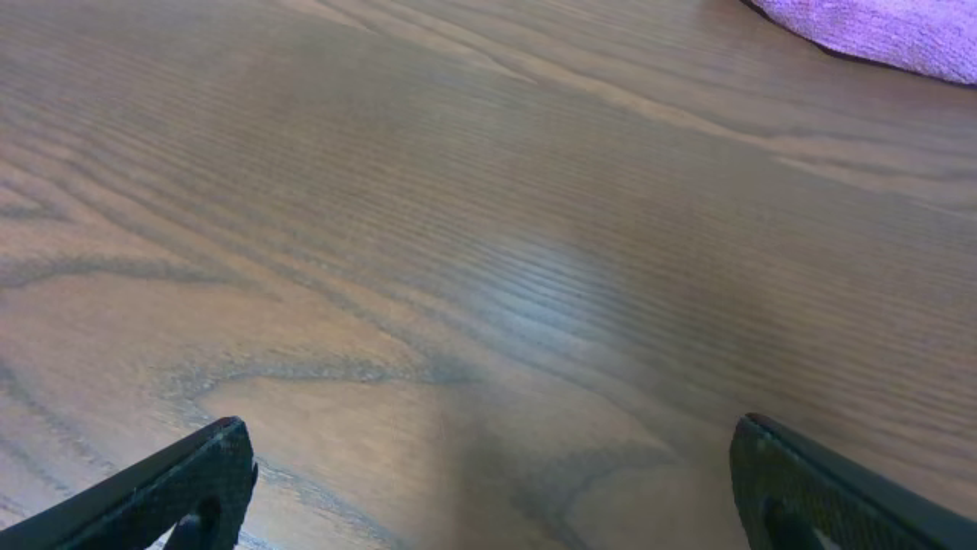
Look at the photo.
Give the straight-line distance between the cloth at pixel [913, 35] and the tool tip. Round it. Answer in a sentence.
The cloth is 39 cm away.

